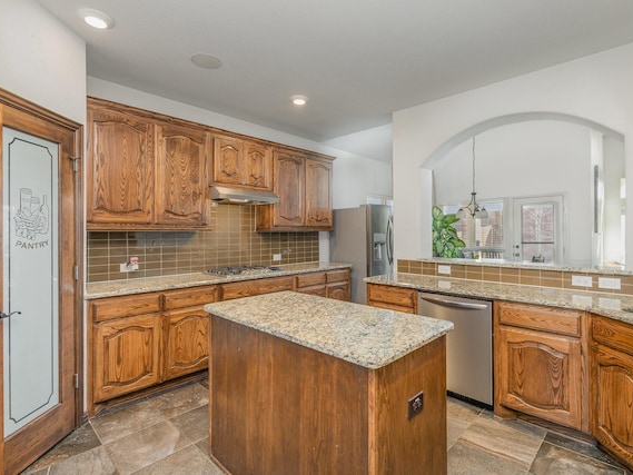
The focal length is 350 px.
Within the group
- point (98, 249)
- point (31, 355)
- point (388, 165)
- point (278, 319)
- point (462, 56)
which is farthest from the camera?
point (388, 165)

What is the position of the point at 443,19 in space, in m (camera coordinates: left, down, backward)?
(-0.80, -1.37, -2.15)

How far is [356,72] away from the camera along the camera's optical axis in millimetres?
2879

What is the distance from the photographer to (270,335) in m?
1.62

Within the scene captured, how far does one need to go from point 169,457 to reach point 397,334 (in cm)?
165

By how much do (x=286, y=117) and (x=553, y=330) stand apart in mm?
3312

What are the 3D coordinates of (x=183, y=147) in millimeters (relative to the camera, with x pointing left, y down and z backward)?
(1247, -844, -3269)

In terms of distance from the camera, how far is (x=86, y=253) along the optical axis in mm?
2763

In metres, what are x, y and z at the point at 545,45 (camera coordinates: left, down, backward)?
(-1.63, -1.36, -2.41)

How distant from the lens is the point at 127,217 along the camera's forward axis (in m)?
2.92

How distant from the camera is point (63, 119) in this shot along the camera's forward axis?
90.5 inches

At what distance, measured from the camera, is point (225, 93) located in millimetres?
3357

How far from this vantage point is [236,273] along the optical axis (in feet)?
11.8

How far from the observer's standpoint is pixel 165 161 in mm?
3141

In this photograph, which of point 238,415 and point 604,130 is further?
point 604,130

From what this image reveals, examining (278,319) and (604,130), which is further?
(604,130)

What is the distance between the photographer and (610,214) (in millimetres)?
5296

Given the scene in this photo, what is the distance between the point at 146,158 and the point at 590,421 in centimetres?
374

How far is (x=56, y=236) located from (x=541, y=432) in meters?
3.44

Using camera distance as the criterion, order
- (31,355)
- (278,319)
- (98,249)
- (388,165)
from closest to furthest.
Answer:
(278,319) → (31,355) → (98,249) → (388,165)

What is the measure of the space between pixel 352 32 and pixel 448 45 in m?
0.71

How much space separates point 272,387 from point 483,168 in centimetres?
623
